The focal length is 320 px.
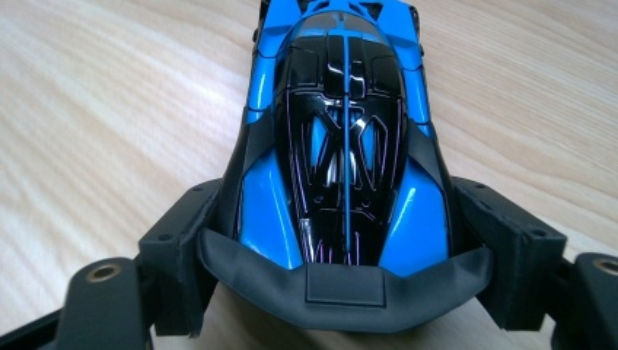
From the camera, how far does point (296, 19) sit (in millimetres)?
107

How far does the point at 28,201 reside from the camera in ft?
0.36

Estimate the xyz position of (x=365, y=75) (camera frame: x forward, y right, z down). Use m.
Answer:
(0.085, 0.015, -0.027)

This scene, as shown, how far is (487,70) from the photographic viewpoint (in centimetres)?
15.4

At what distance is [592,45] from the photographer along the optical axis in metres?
0.17

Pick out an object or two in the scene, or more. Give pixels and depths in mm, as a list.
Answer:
- blue toy car (343, 146): 76 mm

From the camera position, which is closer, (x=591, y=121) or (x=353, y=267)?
(x=353, y=267)

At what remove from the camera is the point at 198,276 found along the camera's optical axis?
6.9 cm

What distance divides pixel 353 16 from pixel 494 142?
0.08 m

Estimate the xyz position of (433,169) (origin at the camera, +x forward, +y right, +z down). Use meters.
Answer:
(0.078, 0.031, -0.001)

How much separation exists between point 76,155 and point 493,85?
18.1 centimetres

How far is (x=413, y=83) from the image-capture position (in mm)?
96

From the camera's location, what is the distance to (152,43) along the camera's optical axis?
0.500 ft

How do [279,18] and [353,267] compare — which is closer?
[353,267]

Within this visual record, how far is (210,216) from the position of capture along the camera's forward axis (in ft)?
0.25

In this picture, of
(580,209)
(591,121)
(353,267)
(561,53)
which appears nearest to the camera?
(353,267)

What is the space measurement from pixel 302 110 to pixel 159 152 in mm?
70

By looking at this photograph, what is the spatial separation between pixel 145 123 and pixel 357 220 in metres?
0.10
